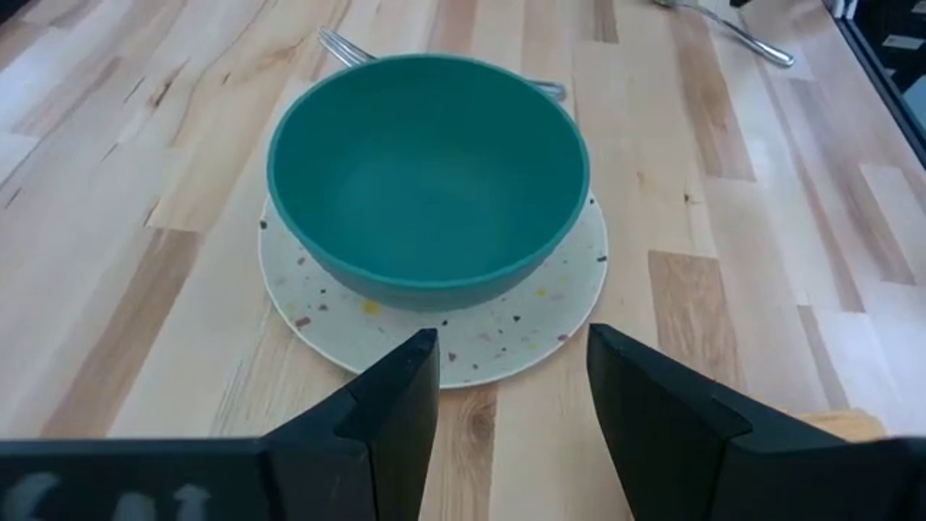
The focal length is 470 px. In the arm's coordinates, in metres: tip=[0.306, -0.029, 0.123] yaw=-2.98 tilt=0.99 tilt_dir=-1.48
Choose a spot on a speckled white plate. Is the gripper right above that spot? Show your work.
Speckled white plate: at (499, 335)
Going straight down, the gripper lands at: (461, 474)
Error right in the image ≈ 0.019 m
Error up in the image ≈ 0.068 m
Image right, in the arm's axes = (cos(yaw), sin(yaw)) = (cos(-2.98), sin(-2.98)) = (-0.987, -0.161)
Image up, in the arm's axes = (-sin(yaw), cos(yaw)) = (0.161, -0.987)
Move = error right × image right + error up × image up = 0.019 × (-0.987, -0.161) + 0.068 × (0.161, -0.987) = (-0.008, -0.070) m
Target = tip + move = (0.306, -0.029) + (-0.008, -0.070) = (0.298, -0.099) m
Length of the move = √((-0.008)² + (-0.070)²) = 0.070 m
Lined up (within 0.02 m)? 0.070 ≥ 0.02, so no
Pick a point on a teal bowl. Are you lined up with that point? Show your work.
Teal bowl: at (428, 161)
Going straight down, the gripper lands at: (461, 474)
Error right in the image ≈ -0.024 m
Error up in the image ≈ 0.172 m
Image right, in the arm's axes = (cos(yaw), sin(yaw)) = (cos(-2.98), sin(-2.98)) = (-0.987, -0.161)
Image up, in the arm's axes = (-sin(yaw), cos(yaw)) = (0.161, -0.987)
Move = error right × image right + error up × image up = -0.024 × (-0.987, -0.161) + 0.172 × (0.161, -0.987) = (0.051, -0.166) m
Target = tip + move = (0.306, -0.029) + (0.051, -0.166) = (0.357, -0.195) m
Length of the move = √(0.051² + (-0.166)²) = 0.174 m
Lined up (within 0.02 m)? 0.174 ≥ 0.02, so no
